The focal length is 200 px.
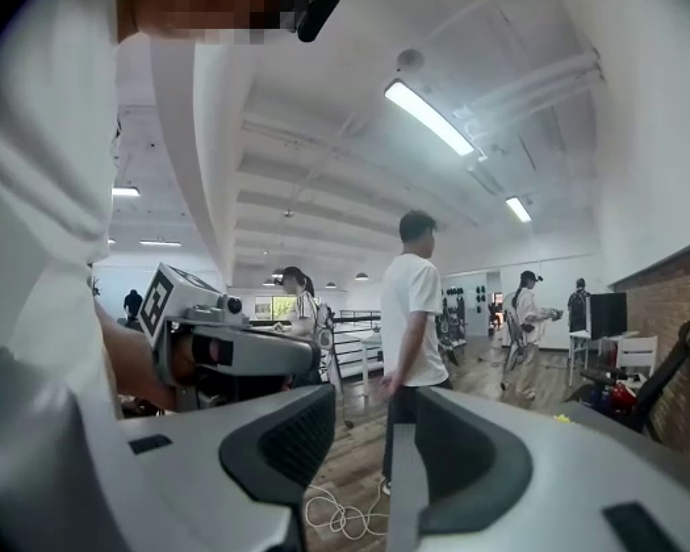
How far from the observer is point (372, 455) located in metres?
1.246

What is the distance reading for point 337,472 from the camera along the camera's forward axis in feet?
3.557

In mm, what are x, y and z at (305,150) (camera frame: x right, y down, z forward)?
(-664, -1985, 2921)

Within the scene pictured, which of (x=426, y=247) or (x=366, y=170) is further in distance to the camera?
(x=366, y=170)

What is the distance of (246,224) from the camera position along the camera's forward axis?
5293 mm

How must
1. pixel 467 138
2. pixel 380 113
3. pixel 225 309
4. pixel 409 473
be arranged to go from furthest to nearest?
pixel 380 113, pixel 467 138, pixel 409 473, pixel 225 309

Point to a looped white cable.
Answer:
(342,515)

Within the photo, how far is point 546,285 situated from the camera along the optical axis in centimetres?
319.5

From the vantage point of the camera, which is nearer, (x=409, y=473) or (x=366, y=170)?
(x=409, y=473)

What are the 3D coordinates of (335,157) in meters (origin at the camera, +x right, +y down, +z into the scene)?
(-0.183, -1.873, 2.933)

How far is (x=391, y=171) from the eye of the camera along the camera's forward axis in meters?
3.227

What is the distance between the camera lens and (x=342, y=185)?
389.3 cm

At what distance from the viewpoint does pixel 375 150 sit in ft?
9.036

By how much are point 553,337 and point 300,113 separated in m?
6.032

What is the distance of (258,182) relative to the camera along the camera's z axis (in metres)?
3.739

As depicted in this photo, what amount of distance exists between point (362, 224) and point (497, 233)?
3654mm

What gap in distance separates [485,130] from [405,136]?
1279mm

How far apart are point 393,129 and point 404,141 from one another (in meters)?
0.280
